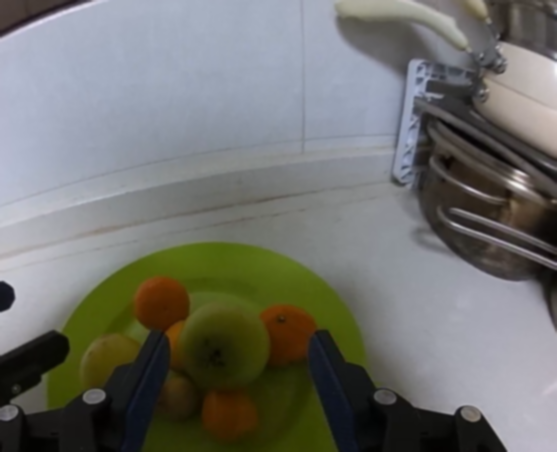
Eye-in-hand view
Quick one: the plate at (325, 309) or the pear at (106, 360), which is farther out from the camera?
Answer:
plate
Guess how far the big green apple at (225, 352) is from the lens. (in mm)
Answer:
141
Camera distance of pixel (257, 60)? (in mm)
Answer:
276
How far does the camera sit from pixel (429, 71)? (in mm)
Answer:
289
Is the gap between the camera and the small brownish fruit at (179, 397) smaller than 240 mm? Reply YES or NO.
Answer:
YES
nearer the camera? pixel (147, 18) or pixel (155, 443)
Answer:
pixel (155, 443)
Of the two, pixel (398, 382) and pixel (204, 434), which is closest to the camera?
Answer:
pixel (204, 434)
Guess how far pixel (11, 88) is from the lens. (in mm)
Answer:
198
